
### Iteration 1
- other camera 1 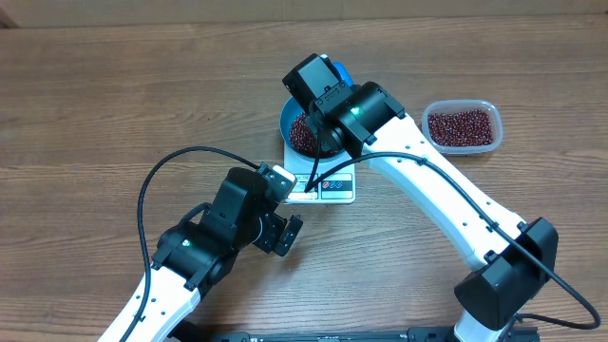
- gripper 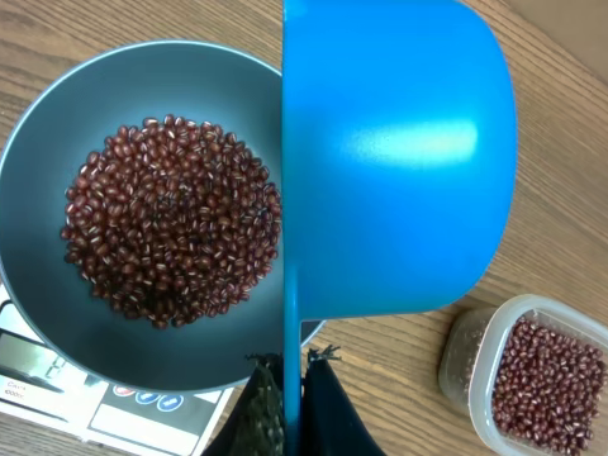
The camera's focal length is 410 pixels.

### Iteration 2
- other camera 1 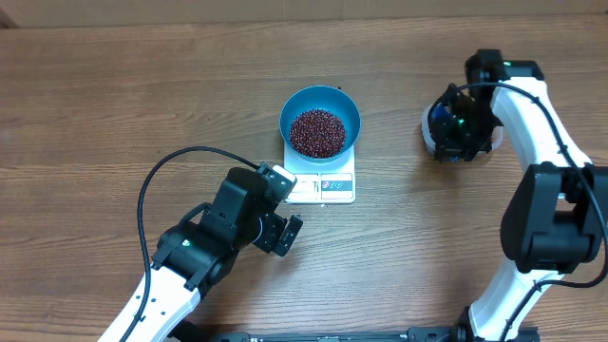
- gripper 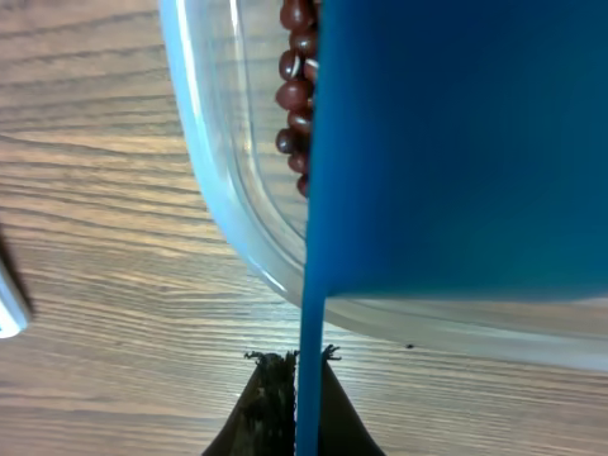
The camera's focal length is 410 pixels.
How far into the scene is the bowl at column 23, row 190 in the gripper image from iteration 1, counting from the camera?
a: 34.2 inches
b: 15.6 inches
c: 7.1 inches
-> c
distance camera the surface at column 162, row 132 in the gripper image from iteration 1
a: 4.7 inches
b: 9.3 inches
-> b
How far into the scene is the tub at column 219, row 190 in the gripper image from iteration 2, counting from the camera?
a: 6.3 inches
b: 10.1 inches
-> a
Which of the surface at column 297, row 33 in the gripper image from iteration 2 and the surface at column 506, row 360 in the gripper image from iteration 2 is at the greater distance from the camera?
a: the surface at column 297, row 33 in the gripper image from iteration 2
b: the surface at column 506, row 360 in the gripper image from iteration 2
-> b
